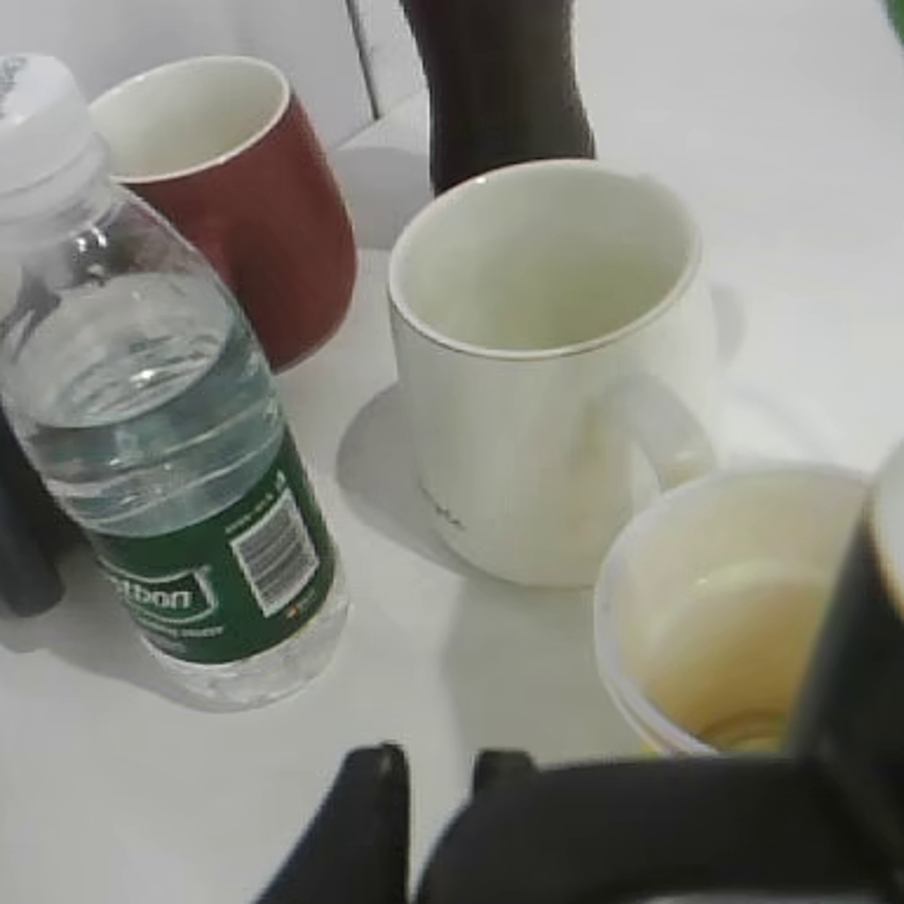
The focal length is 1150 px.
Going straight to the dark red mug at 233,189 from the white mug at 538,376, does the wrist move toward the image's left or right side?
left
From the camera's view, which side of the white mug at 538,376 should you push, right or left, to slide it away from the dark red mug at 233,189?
left
